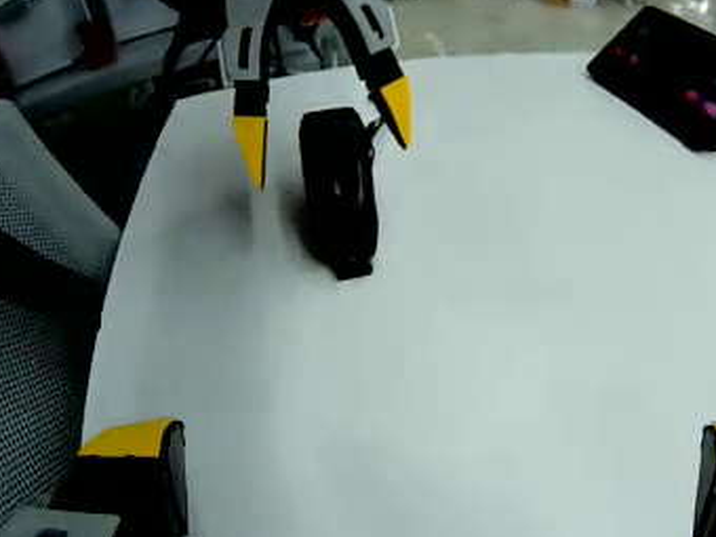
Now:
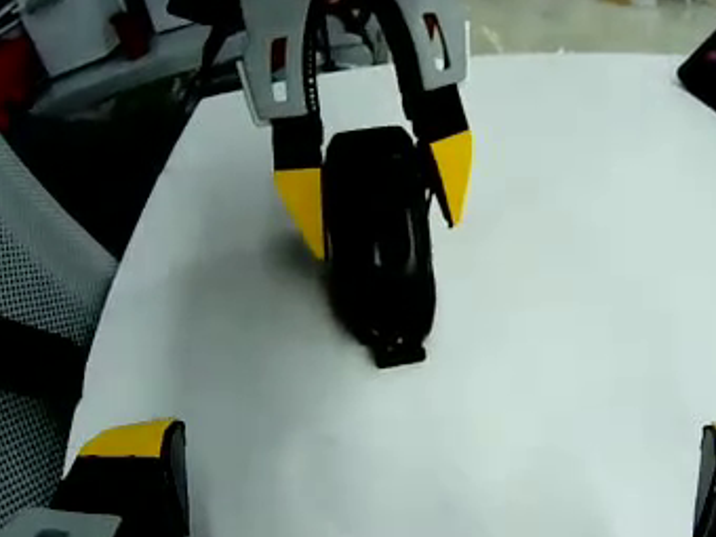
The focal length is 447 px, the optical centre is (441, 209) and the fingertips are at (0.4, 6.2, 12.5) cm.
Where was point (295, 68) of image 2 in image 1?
[255, 49]
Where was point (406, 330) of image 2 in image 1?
[358, 249]
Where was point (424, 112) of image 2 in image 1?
[371, 68]
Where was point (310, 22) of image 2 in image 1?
[269, 18]
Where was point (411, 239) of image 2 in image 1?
[360, 180]
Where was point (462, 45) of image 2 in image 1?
[390, 24]
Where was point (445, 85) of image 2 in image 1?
[383, 49]
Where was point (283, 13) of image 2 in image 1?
[252, 11]
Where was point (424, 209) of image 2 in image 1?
[370, 161]
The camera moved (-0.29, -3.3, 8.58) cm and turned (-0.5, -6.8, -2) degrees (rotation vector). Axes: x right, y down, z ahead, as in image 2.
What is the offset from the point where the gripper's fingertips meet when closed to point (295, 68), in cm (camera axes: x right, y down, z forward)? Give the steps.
Match in image 1: (255, 49)
Lens distortion: too large to triangulate
Estimated depth ~ 17.2 cm
Right of the camera ~ -6.0 cm
Down from the camera ~ -5.9 cm
From the fingertips = (right, down, depth) - fingertips = (-6.0, -5.9, 17.2) - (0.4, 6.2, 12.5) = (-6.4, -12.1, 4.7) cm
If I closed now, would that point be between the fingertips? no
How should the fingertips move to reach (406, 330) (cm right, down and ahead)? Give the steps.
Match in image 1: (358, 249)
Lens distortion: small
Corrected for the turn = (358, 249) rotated by (0.5, 6.8, 2) degrees = (411, 243)
Shift in y = 243 - 330 = -87 px
Pixels from centre = 243 - 209 = 34 px
Depth = (focal length * move down - pixels from centre * move ahead) / shift = (447 * (-3.3) - 34 * 8.58) / (-87) = (-1475.1 - 291.72) / (-87) = -1766.82 / (-87) = 20.3 cm
Right of the camera ~ -1.6 cm
Down from the camera ~ 5.7 cm
From the fingertips = (right, down, depth) - fingertips = (-1.6, 5.7, 20.3) - (0.4, 6.2, 12.5) = (-2.0, -0.5, 7.8) cm
If I closed now, would that point be between the fingertips? no
